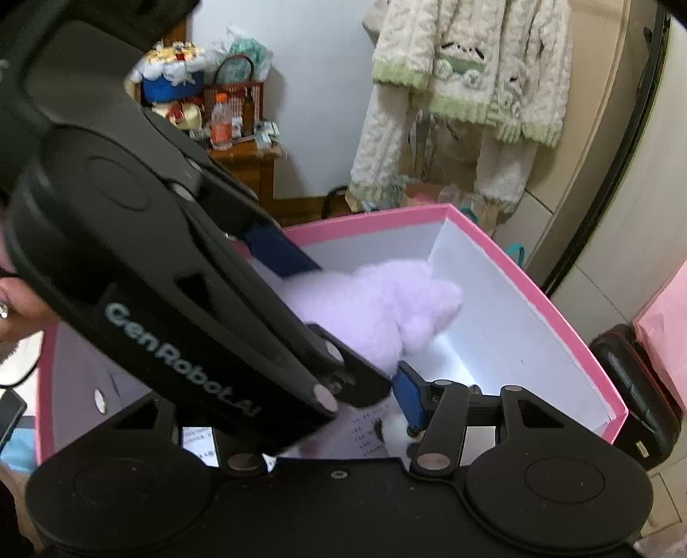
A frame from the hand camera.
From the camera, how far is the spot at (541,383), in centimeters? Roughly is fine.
19 cm
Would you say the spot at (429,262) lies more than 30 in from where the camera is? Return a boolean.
False
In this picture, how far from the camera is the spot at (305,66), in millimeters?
1006 mm
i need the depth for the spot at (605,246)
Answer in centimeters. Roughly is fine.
61 cm
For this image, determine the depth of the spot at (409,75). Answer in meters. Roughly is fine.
0.55 m
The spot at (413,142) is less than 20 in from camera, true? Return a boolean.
False
